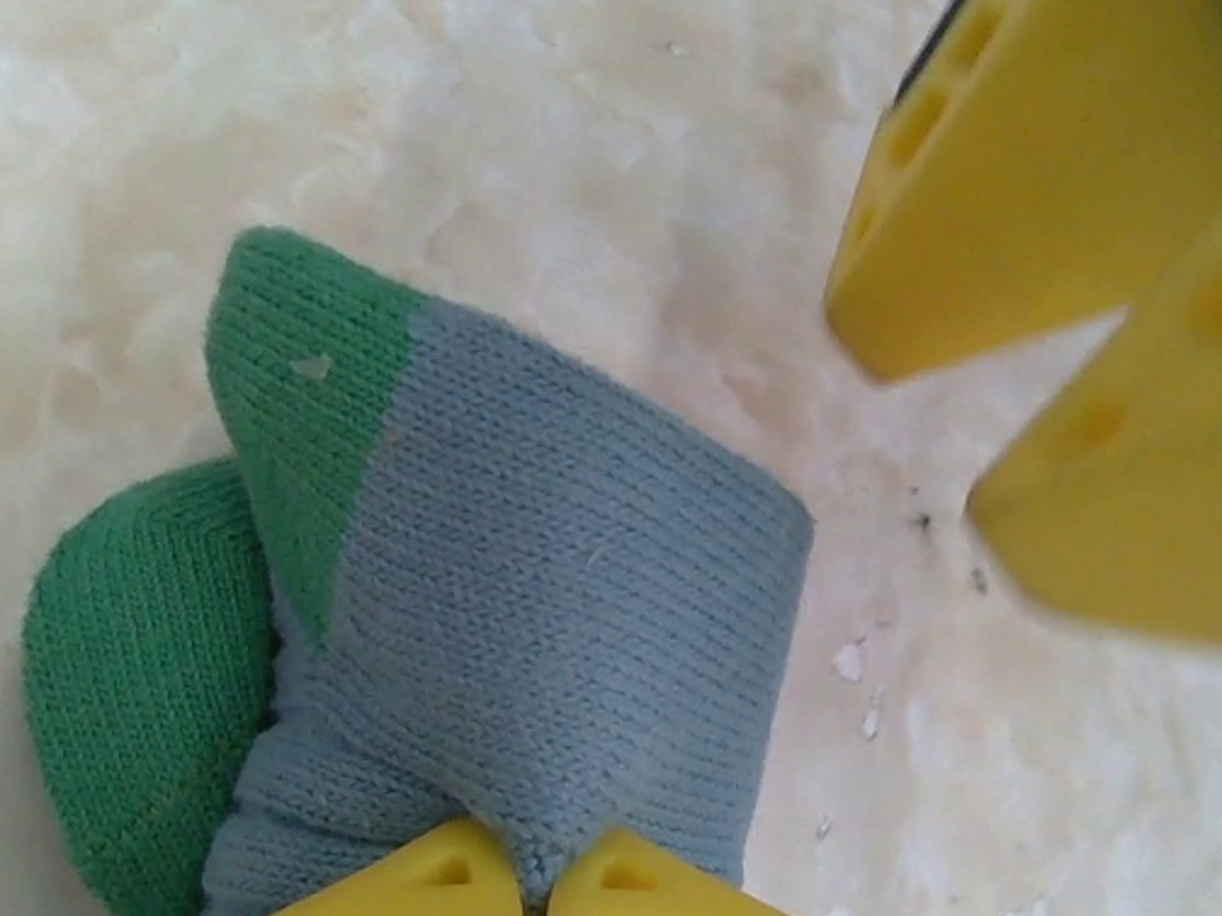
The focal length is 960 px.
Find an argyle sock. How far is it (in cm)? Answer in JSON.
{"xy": [538, 586], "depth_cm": 8.6}
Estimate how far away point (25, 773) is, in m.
0.119
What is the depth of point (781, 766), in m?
0.163
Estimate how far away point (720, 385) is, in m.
0.192
